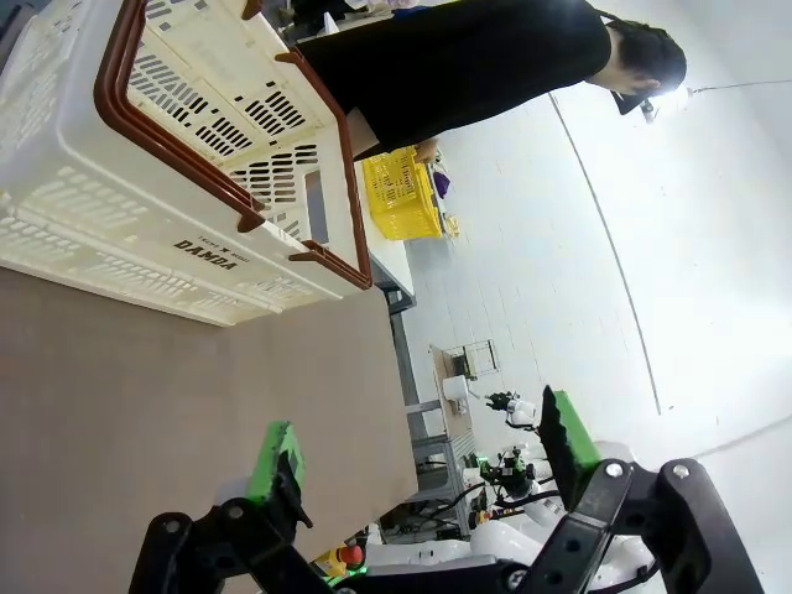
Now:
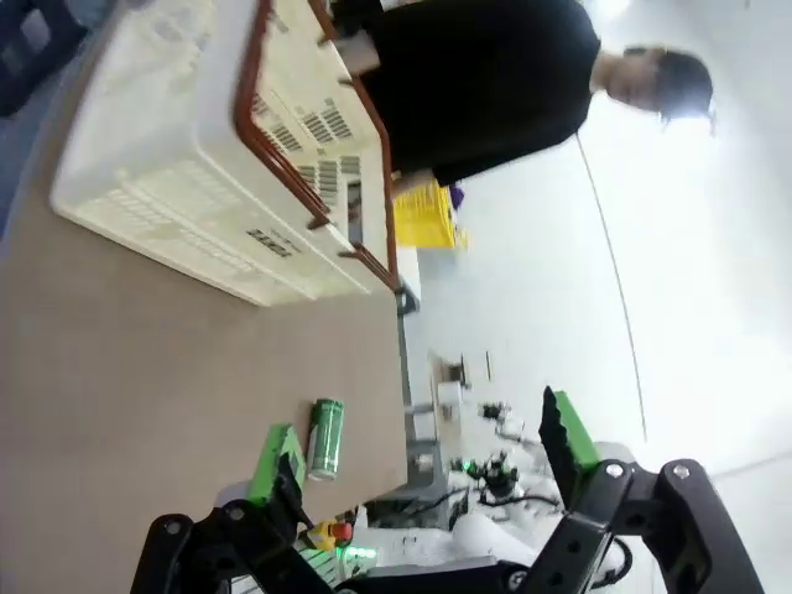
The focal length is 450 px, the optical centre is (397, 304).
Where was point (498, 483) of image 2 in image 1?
[514, 481]
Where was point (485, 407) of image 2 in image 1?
[493, 398]
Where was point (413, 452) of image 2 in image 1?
[424, 451]
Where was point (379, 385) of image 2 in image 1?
[375, 392]
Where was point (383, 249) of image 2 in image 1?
[350, 246]
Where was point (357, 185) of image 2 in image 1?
[316, 176]
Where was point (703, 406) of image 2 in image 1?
[713, 371]
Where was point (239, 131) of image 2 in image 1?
[110, 121]
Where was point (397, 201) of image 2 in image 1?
[373, 190]
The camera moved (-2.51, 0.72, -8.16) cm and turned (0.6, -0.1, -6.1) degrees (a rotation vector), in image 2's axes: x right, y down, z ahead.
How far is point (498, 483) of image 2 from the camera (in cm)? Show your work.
Same point in image 1: (514, 481)
Lens distortion: too large to triangulate
Depth by eye ≈ 125.0 cm
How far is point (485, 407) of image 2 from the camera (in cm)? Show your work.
Same point in image 1: (493, 398)
Lens distortion: small
With the camera's turn undone = (493, 398) rotated by (-0.6, 0.1, 6.1) degrees = (483, 413)
Disparity in y = 413 - 407 = 6 px, too small to triangulate
Depth by eye ≈ 292.6 cm
